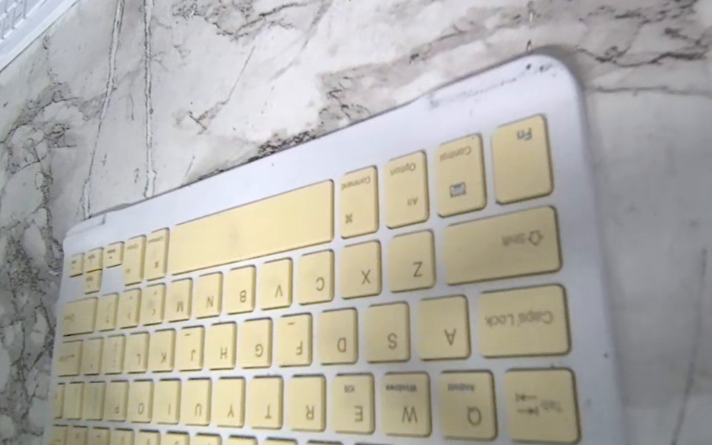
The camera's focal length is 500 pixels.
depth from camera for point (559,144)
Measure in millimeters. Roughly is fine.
112 mm.

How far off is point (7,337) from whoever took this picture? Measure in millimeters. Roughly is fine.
280 mm.

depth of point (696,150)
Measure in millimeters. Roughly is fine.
94 mm.

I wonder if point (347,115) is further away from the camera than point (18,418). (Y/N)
N.

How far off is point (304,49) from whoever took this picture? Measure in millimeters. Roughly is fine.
177 mm.

